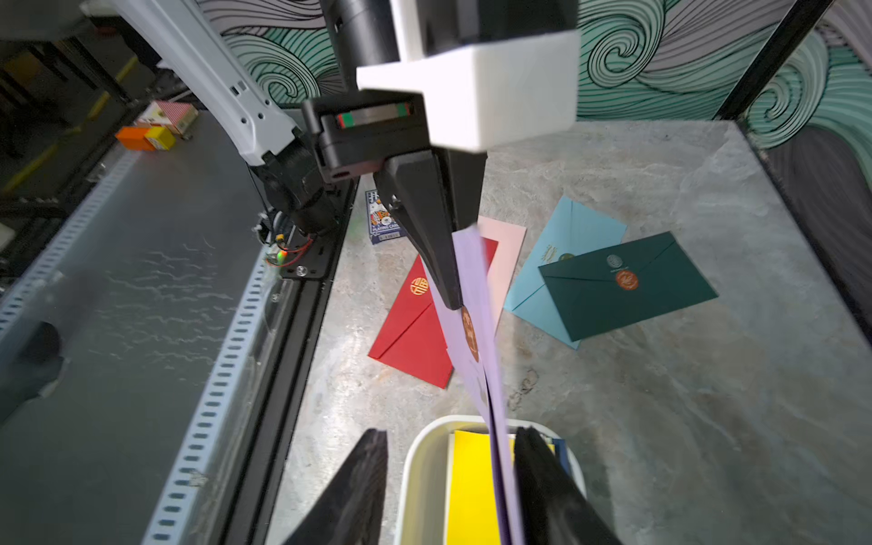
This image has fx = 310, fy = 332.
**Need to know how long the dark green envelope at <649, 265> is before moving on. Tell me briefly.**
Somewhere around 0.204 m.

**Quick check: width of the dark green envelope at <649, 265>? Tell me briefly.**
About 0.105 m, judging by the image.

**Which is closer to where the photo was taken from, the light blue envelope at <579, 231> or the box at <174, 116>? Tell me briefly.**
It looks like the light blue envelope is nearer.

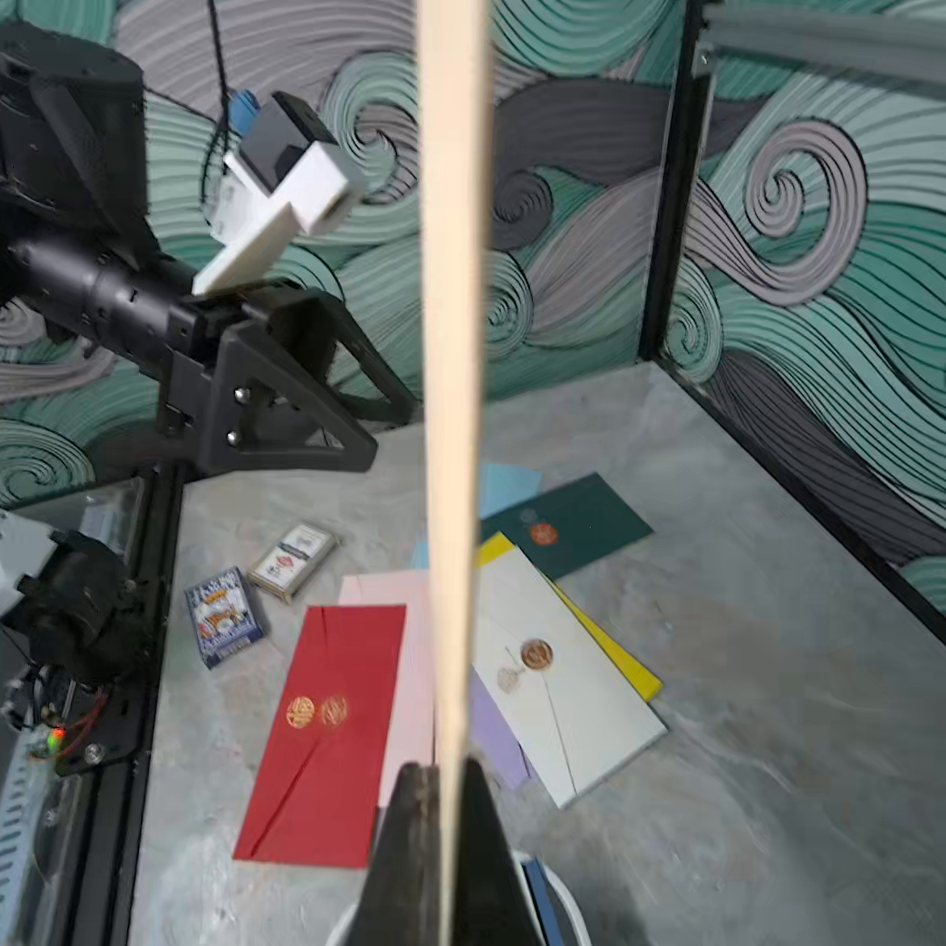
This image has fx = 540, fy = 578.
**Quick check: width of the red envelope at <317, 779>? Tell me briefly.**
About 0.104 m, judging by the image.

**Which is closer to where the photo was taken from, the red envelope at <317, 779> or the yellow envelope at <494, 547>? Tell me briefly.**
It looks like the red envelope is nearer.

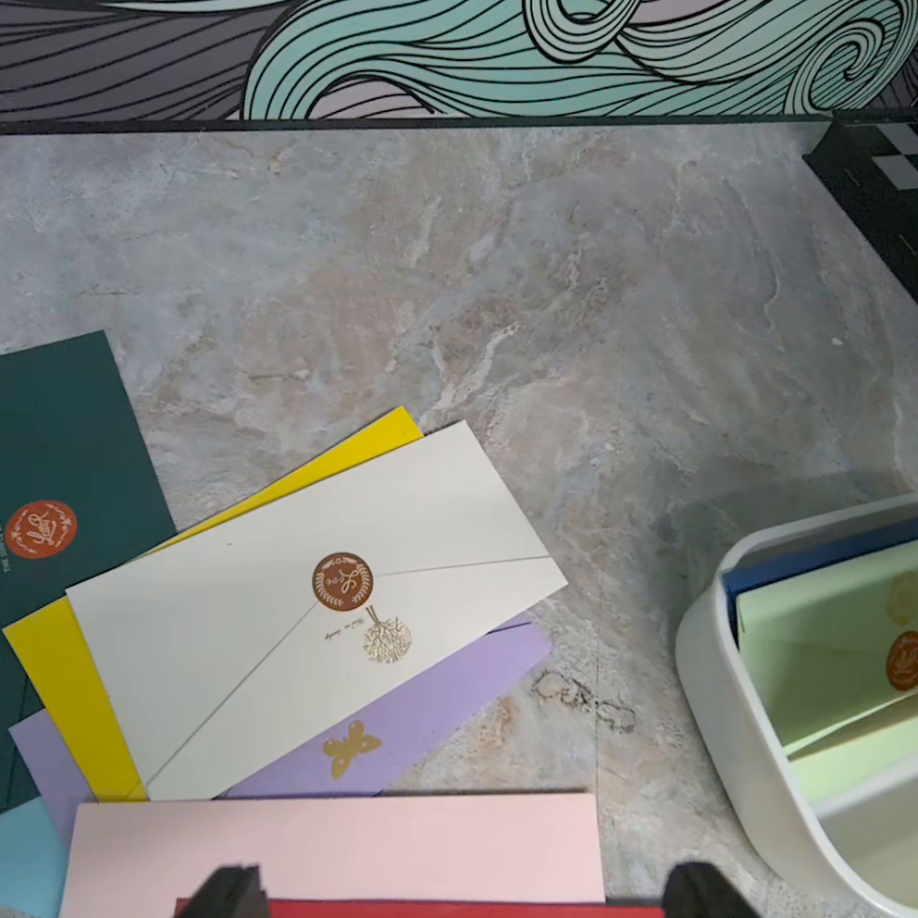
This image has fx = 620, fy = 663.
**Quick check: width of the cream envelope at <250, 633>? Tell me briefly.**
About 0.108 m, judging by the image.

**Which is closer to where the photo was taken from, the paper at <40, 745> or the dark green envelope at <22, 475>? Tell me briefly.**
It looks like the paper is nearer.

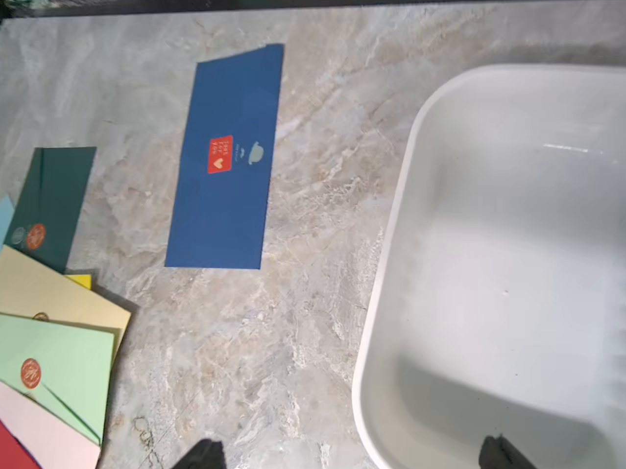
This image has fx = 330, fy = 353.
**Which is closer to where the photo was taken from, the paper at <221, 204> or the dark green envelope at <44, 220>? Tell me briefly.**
It looks like the paper is nearer.

